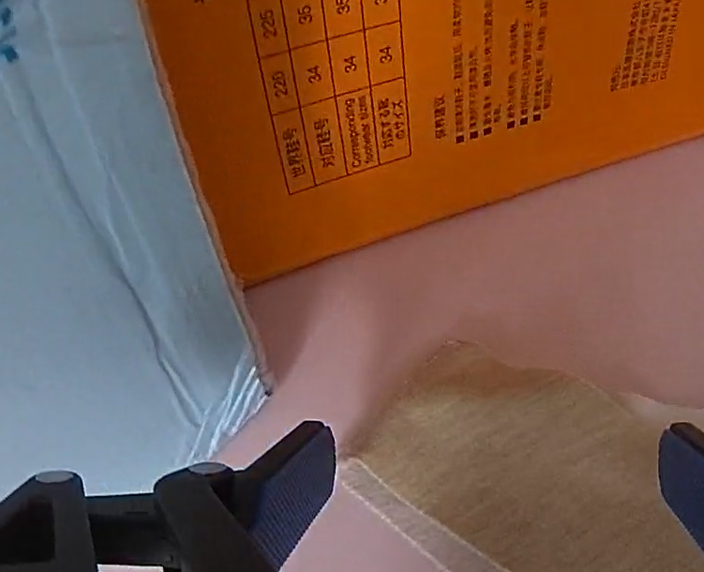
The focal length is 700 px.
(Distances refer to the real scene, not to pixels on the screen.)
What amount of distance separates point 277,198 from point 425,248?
5.4 cm

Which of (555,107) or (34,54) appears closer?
(34,54)

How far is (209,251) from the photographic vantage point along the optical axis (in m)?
0.151

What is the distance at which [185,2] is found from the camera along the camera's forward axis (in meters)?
0.157

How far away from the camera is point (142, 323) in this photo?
14.7cm

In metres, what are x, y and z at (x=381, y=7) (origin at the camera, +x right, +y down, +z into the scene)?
(0.006, -0.073, 0.175)

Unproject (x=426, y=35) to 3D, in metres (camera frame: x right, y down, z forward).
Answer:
(0.019, -0.069, 0.185)

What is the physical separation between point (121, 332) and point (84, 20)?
67 millimetres

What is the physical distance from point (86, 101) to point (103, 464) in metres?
0.091

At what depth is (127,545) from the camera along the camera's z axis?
0.091m

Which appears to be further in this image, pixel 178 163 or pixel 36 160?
pixel 178 163

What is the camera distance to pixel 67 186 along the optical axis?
115mm

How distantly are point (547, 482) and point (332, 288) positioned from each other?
9.3 centimetres

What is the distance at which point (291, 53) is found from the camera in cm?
17.7

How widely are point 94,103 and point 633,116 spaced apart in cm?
19.0

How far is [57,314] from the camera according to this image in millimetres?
129

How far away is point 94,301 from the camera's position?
0.134m

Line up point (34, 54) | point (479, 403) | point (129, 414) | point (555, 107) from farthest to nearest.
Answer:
point (555, 107)
point (479, 403)
point (129, 414)
point (34, 54)

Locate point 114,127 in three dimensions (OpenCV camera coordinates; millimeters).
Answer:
(-42, -27, 116)

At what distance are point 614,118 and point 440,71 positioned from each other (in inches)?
2.95

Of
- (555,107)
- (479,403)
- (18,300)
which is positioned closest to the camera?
(18,300)

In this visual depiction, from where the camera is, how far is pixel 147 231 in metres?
0.134

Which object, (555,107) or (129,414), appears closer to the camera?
(129,414)
